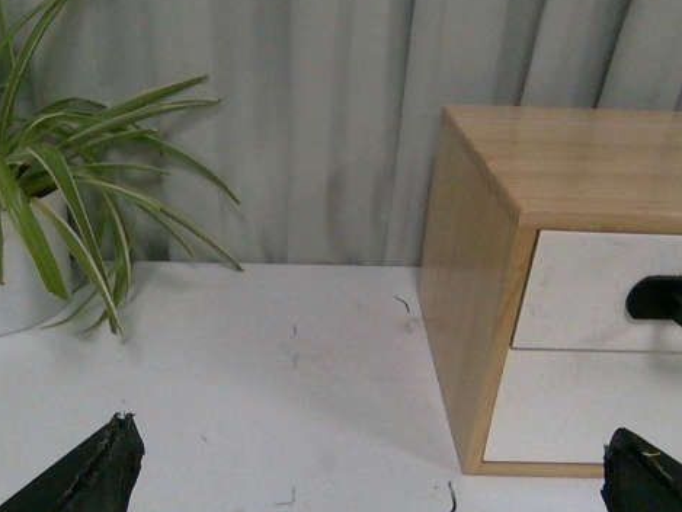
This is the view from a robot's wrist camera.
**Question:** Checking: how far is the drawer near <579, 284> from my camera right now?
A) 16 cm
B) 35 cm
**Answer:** B) 35 cm

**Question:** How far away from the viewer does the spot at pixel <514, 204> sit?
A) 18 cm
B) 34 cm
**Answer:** B) 34 cm

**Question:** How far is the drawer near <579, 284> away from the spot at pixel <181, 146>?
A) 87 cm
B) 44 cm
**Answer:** B) 44 cm

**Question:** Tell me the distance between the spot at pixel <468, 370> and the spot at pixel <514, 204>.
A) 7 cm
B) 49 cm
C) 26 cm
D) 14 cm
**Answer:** D) 14 cm

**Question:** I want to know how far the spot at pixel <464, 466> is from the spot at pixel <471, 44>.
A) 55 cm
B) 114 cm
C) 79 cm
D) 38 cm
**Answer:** D) 38 cm

